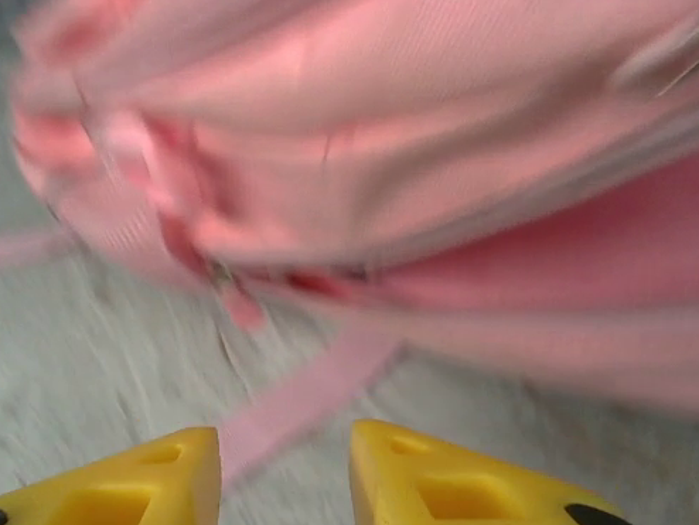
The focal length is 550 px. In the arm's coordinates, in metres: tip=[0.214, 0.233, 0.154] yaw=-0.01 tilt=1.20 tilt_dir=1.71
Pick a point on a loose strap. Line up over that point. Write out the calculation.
Loose strap: at (304, 396)
Spot straight below the gripper: below the image
Offset right in the image ≈ -0.038 m
Offset up in the image ≈ 0.074 m
Image right, in the arm's axes = (cos(yaw), sin(yaw)) = (cos(-0.01), sin(-0.01)) = (1.000, -0.010)
Image up, in the arm's axes = (-sin(yaw), cos(yaw)) = (0.010, 1.000)
Move = offset right × image right + offset up × image up = -0.038 × (1.000, -0.010) + 0.074 × (0.010, 1.000) = (-0.037, 0.074) m
New position = tip + move = (0.214, 0.233) + (-0.037, 0.074) = (0.177, 0.307) m
Length of the move = √((-0.037)² + 0.074²) = 0.083 m
Lined up to begin with (within 0.02 m)? 0.083 ≥ 0.02, so no
